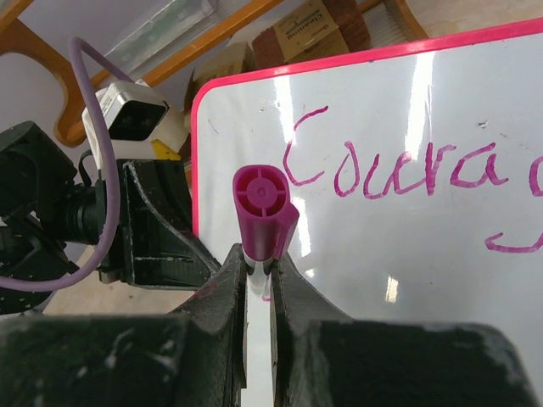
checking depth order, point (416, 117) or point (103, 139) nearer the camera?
point (416, 117)
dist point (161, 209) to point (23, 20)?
approx. 0.491 m
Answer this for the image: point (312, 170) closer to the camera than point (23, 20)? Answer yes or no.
yes
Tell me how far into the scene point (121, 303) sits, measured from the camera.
approx. 0.478 m
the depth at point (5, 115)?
approx. 0.523 m
